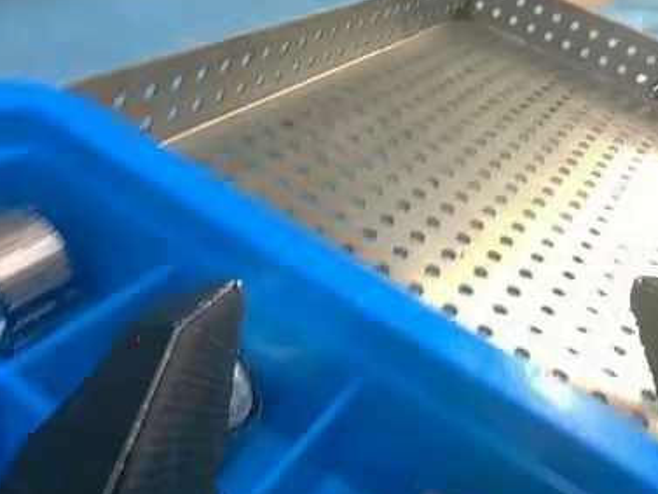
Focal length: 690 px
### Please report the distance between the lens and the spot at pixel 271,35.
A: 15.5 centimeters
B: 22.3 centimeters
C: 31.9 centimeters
C

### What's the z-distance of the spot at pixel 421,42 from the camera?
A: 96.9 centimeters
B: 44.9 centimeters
B

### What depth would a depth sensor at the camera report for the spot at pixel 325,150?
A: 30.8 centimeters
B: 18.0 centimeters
A

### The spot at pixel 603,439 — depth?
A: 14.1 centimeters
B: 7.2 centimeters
A

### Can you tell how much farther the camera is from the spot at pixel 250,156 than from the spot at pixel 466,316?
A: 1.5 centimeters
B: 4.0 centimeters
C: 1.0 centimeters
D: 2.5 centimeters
B

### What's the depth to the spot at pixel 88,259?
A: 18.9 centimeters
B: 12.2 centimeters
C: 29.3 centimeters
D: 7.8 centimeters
A

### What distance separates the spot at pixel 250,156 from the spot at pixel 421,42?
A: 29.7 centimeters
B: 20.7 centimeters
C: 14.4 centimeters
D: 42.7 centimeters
B

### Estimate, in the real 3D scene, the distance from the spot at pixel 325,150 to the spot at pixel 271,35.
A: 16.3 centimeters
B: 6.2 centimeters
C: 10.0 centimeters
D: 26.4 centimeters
B

